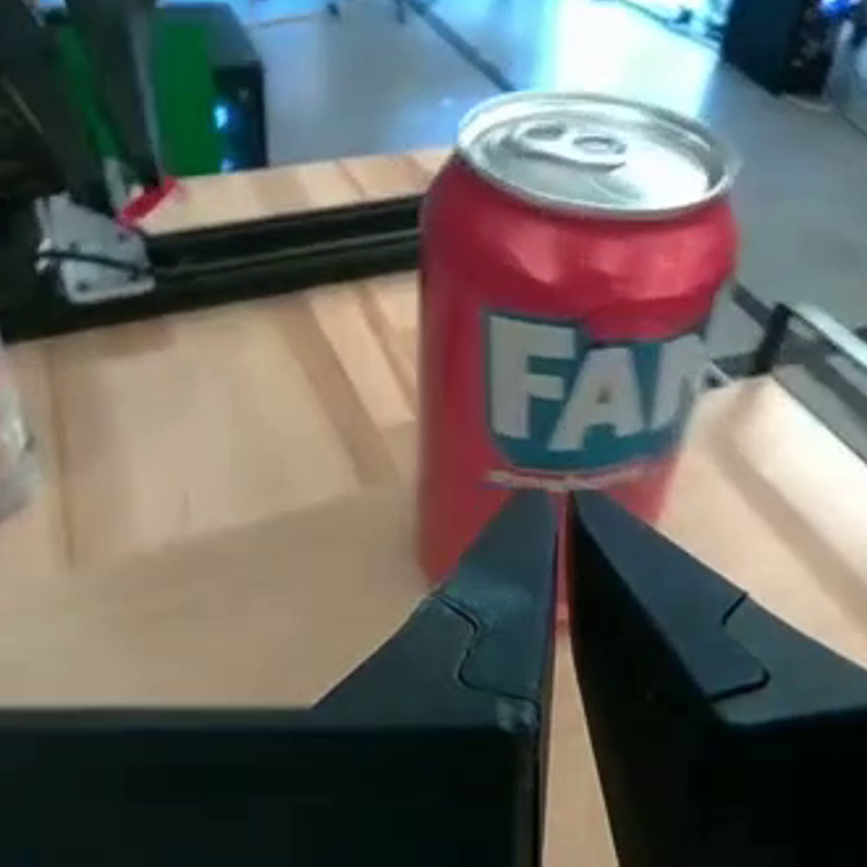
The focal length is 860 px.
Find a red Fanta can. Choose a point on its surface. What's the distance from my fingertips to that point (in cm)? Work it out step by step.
Where the fingertips would meet: pixel (580, 539), depth ~ 10.9 cm
Red Fanta can: pixel (580, 237), depth ~ 15.1 cm
Forward = object depth - fingertip depth = 15.1 - 10.9 = 4.2 cm
Right of the fingertips ~ 0.4 cm
Down from the fingertips ~ -4.6 cm
Distance = sqrt(forward**2 + right**2 + down**2) = sqrt(4.2**2 + 0.4**2 + (-4.6)**2) = 6.2 cm
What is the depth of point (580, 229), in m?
0.151
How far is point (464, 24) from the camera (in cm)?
381.2
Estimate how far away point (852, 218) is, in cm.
257.3
